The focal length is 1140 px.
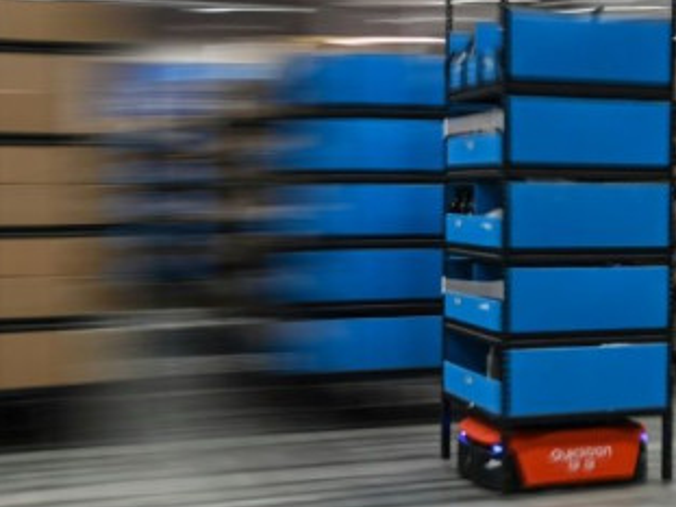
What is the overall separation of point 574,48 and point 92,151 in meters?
2.60

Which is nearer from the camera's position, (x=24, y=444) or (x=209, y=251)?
(x=24, y=444)

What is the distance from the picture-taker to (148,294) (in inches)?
423

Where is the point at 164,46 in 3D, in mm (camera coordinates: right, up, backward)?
(-3247, 3898, -21834)

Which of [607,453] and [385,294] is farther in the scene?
[385,294]

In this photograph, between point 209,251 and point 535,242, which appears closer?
point 535,242

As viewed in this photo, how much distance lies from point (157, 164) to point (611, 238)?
20.4 ft

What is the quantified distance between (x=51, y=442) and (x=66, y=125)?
1631mm

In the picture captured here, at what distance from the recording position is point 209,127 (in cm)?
967

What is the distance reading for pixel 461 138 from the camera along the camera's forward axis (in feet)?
17.4

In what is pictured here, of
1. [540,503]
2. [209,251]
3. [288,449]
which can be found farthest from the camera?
[209,251]

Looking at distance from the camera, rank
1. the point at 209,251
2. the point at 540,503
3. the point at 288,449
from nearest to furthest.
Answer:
the point at 540,503, the point at 288,449, the point at 209,251

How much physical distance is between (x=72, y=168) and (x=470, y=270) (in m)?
2.10

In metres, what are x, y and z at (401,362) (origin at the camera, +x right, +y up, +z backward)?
(0.36, -0.61, -6.42)

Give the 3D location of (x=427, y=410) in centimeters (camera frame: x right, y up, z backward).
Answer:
(52, -91, -664)

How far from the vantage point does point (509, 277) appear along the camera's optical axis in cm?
477

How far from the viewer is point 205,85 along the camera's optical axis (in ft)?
33.2

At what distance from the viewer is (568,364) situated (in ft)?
15.8

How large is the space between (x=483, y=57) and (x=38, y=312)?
260 cm

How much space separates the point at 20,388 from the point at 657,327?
124 inches

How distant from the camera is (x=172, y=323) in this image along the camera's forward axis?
10828 millimetres

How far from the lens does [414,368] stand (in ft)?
21.0

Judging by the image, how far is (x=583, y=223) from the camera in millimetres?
4839
